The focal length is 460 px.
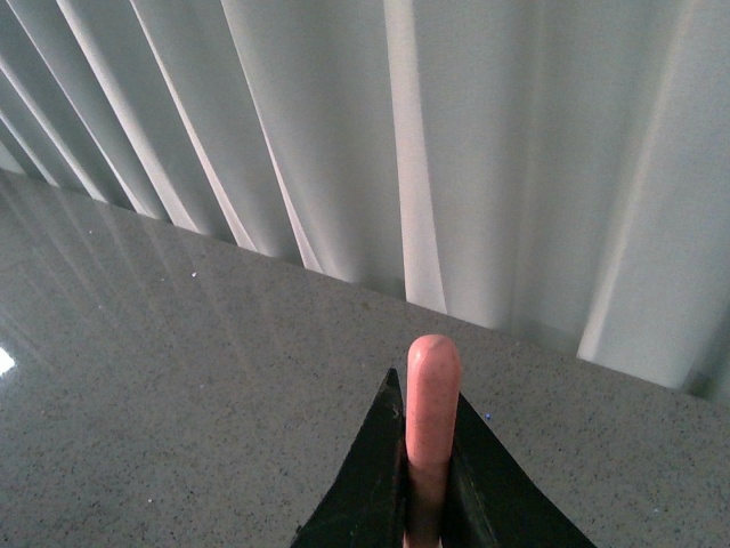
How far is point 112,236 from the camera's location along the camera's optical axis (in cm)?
76.6

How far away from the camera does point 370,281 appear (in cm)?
57.2

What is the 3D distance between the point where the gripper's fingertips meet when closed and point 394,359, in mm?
373

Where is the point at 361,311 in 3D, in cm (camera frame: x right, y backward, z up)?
(-0.6, -53.1, -3.7)

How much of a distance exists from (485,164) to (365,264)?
22.6 cm

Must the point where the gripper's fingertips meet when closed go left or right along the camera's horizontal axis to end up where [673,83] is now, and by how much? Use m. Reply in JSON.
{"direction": "right", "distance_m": 0.159}

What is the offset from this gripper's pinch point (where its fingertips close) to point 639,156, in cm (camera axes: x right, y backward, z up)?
(16.8, -18.8, 10.1)

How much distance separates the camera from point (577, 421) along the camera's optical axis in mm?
385

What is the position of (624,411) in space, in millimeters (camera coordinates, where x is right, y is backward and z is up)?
(221, -385, -113)

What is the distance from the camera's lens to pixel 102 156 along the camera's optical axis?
2.576 ft

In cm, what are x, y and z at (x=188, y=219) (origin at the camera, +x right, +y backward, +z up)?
(-28.3, -72.4, 9.6)

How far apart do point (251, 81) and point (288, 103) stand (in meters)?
0.039

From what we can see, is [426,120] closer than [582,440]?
Yes

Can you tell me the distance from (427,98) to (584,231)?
0.177 metres

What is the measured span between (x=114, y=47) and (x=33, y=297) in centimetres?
38.6

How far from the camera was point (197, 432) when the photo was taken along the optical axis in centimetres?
43.9

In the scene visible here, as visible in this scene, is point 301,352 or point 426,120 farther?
point 301,352

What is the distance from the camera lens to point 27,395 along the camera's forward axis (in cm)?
51.4

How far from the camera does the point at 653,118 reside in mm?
266

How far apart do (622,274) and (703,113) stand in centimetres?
13.2

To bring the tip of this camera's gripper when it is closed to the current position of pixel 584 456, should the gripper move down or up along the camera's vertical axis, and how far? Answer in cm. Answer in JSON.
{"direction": "down", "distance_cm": 11.9}

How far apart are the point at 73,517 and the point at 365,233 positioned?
388mm

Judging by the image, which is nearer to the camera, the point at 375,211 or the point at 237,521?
the point at 237,521

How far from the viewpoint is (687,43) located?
230 millimetres

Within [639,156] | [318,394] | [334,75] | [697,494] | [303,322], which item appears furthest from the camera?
[303,322]

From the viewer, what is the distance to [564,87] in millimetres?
344

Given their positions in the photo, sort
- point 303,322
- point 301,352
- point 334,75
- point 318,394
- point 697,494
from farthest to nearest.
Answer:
point 303,322
point 301,352
point 318,394
point 334,75
point 697,494
